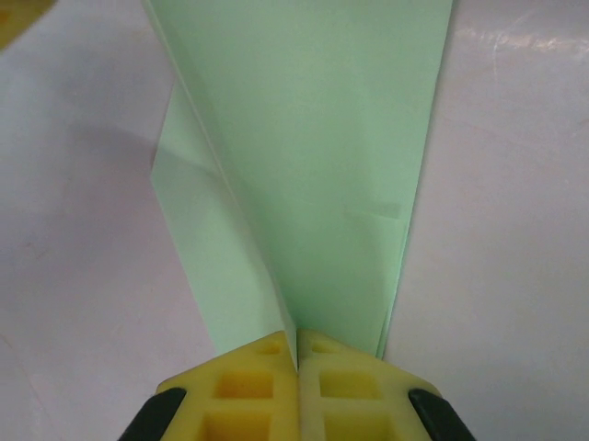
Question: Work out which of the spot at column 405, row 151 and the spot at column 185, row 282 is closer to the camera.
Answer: The spot at column 405, row 151

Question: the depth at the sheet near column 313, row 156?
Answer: 10.1 cm

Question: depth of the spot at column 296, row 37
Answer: 10.9 cm

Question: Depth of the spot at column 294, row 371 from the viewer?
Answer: 6.9 cm

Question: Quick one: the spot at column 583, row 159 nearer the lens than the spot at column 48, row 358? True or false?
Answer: True

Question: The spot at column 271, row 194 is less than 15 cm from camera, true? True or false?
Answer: True

